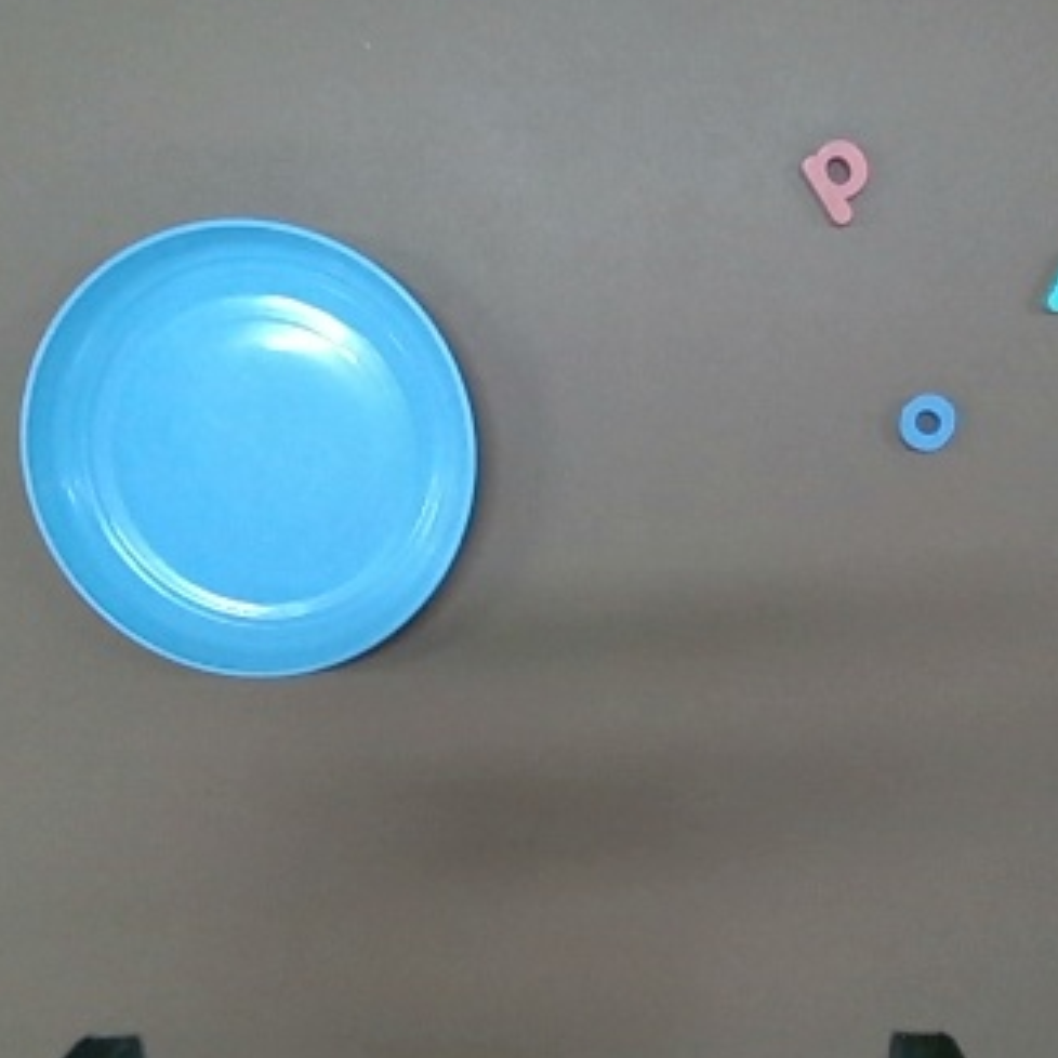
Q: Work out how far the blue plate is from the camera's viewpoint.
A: 55.8 centimetres.
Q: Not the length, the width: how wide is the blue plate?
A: 19.6 centimetres.
